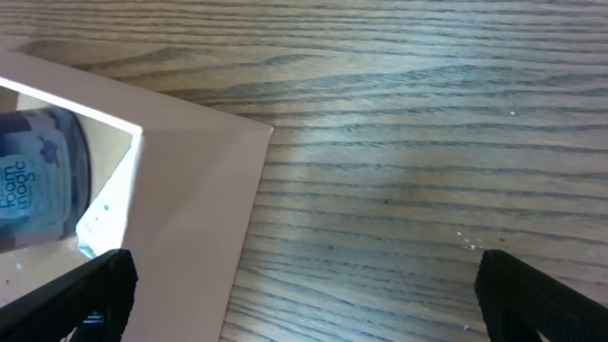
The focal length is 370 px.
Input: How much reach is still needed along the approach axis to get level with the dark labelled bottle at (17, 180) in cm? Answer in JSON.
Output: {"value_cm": 9.2}
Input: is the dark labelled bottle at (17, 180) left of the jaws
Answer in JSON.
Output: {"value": true}
